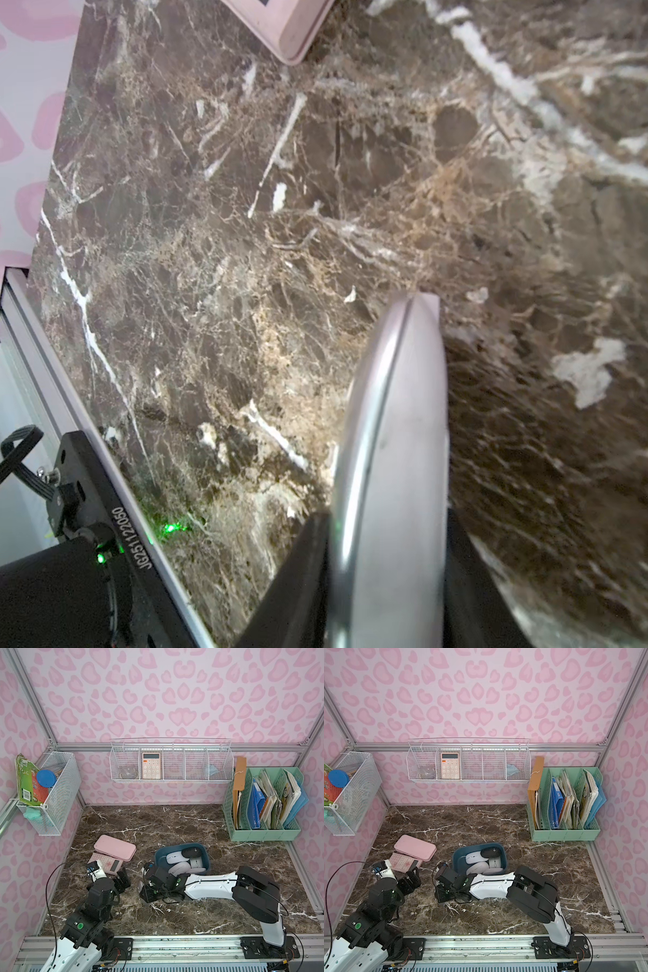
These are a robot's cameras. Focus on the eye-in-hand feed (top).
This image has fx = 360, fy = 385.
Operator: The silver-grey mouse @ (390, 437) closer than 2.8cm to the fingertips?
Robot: no
